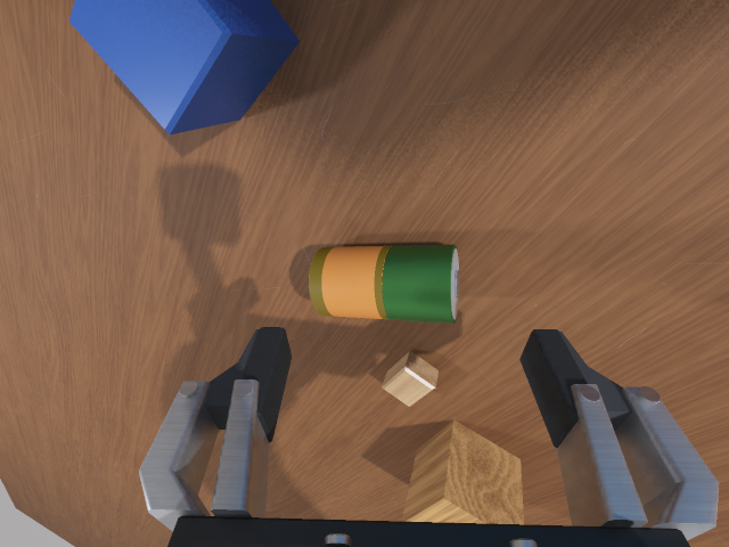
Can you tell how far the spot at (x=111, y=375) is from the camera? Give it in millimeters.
About 334 mm.
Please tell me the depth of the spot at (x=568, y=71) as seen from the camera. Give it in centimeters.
About 10.9 cm.
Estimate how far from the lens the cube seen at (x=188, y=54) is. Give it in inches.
About 4.0 in.
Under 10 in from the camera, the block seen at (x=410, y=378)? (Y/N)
Y.
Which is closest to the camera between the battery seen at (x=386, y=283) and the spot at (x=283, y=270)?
The battery seen at (x=386, y=283).
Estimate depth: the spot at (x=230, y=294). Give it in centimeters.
About 21.7 cm.
